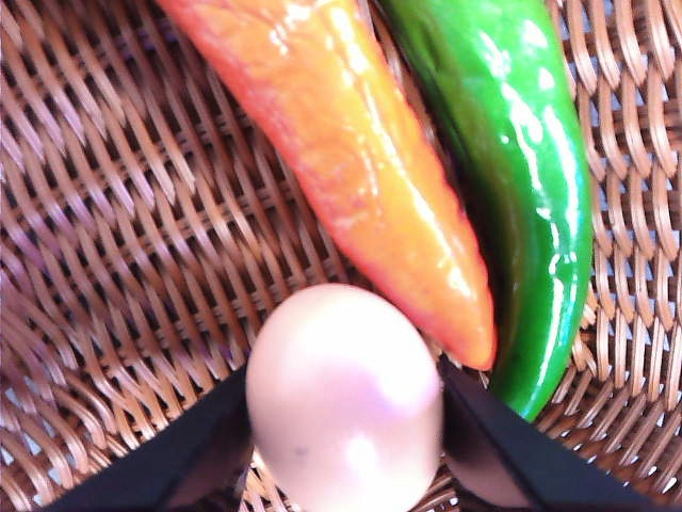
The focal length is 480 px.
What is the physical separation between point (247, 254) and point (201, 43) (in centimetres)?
5.6

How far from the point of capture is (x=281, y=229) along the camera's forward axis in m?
0.130

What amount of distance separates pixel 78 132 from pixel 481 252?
105 mm

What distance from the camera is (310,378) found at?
94 millimetres

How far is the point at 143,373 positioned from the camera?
0.133m

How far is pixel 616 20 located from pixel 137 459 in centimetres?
13.4

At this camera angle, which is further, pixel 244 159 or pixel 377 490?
pixel 244 159

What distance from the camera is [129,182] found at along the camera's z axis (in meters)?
0.124

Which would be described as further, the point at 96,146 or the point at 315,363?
the point at 96,146

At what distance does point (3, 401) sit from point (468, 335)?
0.113 meters

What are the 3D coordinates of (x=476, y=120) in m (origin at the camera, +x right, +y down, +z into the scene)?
(0.027, -0.030, 0.107)

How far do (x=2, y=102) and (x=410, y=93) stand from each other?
0.096 meters

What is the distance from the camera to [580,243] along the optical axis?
0.116m

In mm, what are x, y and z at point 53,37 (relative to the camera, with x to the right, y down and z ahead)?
(-70, -50, 112)

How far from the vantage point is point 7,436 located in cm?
11.2

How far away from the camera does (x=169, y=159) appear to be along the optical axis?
0.123 metres

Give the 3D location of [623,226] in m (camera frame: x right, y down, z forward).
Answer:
(0.071, -0.008, 0.128)

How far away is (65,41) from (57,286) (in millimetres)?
60

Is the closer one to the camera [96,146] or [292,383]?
[292,383]

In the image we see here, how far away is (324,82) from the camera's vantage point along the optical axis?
0.306 feet

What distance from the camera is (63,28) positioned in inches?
4.42
